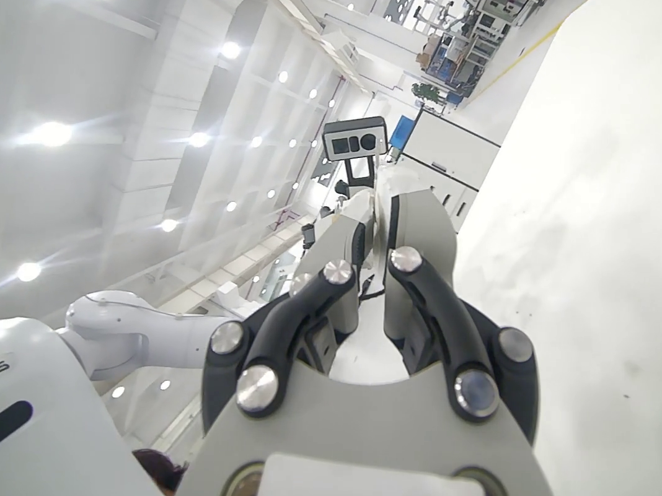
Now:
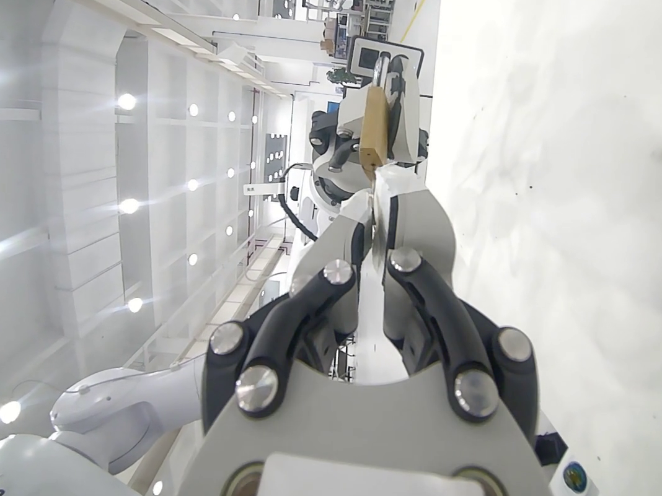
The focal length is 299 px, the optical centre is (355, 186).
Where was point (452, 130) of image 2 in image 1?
[491, 208]
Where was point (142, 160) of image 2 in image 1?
[223, 106]
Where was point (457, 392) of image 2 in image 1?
on the gripper
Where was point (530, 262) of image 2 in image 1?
hidden
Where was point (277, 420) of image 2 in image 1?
on the gripper
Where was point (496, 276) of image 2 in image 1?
hidden
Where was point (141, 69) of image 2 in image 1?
[252, 26]
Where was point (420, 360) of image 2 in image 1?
on the gripper
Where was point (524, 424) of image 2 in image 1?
on the gripper
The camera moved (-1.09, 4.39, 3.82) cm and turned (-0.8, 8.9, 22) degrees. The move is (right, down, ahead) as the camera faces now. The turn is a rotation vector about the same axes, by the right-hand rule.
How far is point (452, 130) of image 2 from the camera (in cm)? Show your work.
Match in image 1: (491, 208)
Lens distortion: small
Without the rotation = (491, 208) rotated by (0.8, -8.9, -22) degrees = (437, 162)
Disparity in y = 162 - 130 = 32 px
Pixels from centre = 162 - 186 = -24 px
Depth = (focal length * move down - pixels from centre * move ahead) / disparity = (299 * 4.39 - (-24) * 3.82) / 32 = (1312.61 - (-91.68)) / 32 = 1404.29 / 32 = 43.9 cm
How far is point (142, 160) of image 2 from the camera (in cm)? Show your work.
Match in image 1: (223, 106)
Lens distortion: too large to triangulate
Depth: about 356.3 cm
